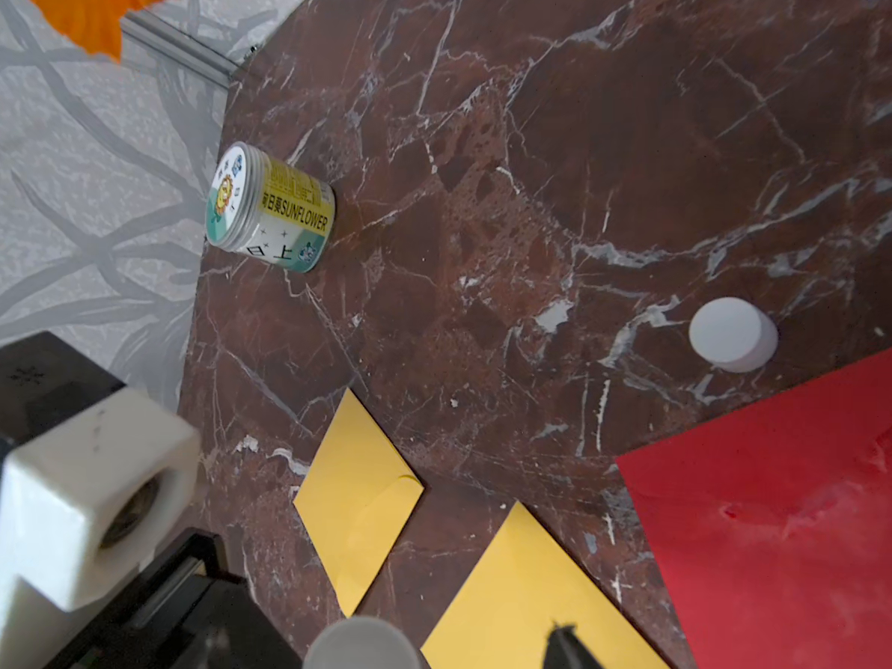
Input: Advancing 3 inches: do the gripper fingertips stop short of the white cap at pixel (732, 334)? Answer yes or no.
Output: Yes.
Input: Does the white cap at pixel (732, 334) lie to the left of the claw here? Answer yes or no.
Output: No.
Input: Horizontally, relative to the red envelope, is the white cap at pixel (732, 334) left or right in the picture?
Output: left
